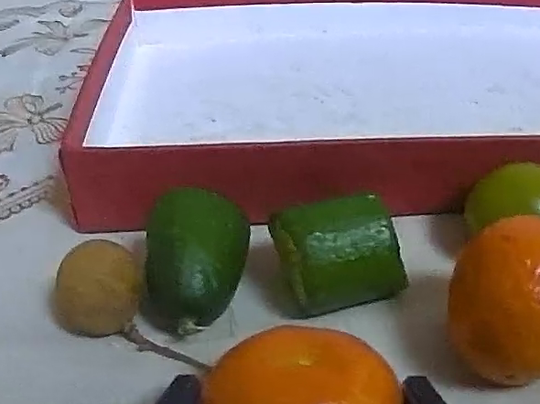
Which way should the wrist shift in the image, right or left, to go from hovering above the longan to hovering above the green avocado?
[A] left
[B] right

[B] right

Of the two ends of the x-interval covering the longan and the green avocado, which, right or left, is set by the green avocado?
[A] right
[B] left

[A] right

